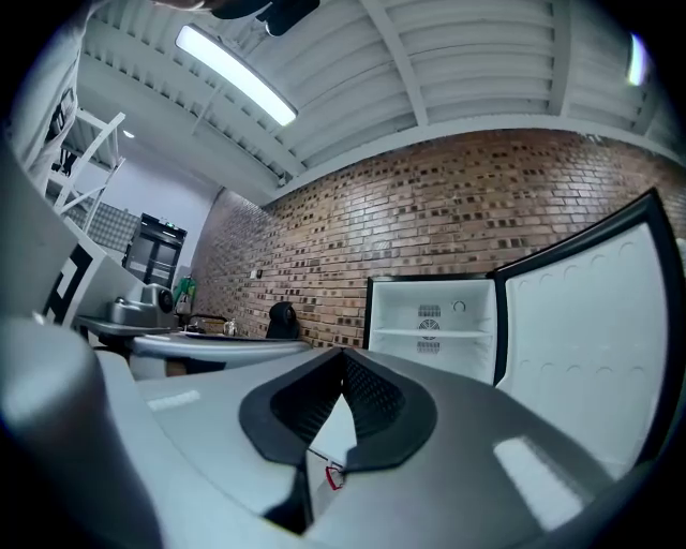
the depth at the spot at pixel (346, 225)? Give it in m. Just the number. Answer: 1.2
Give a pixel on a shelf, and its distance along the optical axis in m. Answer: (428, 334), 0.4 metres
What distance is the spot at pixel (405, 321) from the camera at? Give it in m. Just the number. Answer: 0.6
